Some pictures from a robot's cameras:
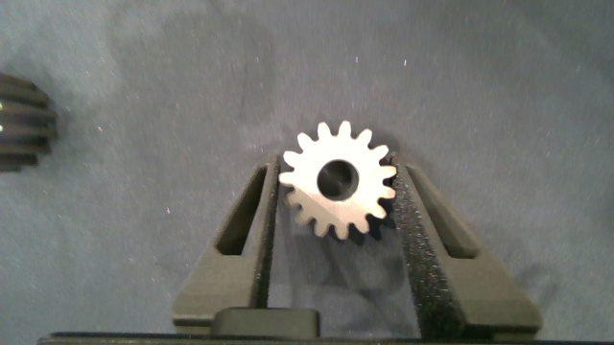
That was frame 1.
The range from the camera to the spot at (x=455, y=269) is 74 millimetres.
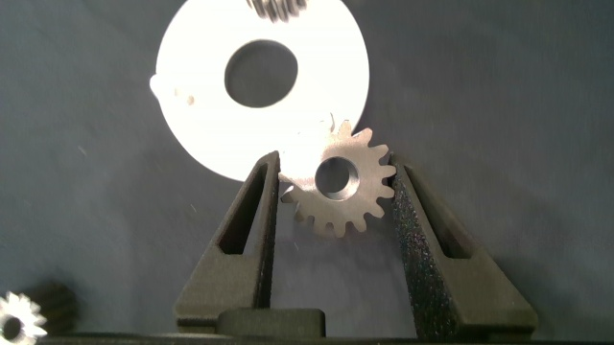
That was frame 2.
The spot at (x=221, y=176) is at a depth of 203 millimetres.
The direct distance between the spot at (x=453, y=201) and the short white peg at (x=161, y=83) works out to 188 millimetres.
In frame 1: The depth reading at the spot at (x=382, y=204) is 135 millimetres.
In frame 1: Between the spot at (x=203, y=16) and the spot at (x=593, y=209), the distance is 191 millimetres.
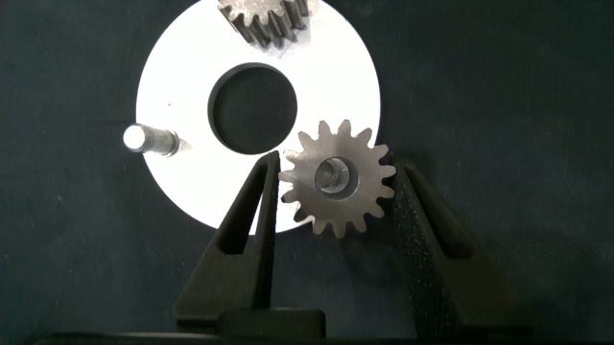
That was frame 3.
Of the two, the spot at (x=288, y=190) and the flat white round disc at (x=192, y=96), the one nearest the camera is the spot at (x=288, y=190).
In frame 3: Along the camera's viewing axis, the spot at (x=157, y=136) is 156 millimetres out.
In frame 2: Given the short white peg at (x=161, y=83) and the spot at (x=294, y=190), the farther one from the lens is the short white peg at (x=161, y=83).
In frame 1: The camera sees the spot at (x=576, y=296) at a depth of 140 millimetres.
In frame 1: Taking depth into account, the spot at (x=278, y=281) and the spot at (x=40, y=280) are 105 millimetres apart.
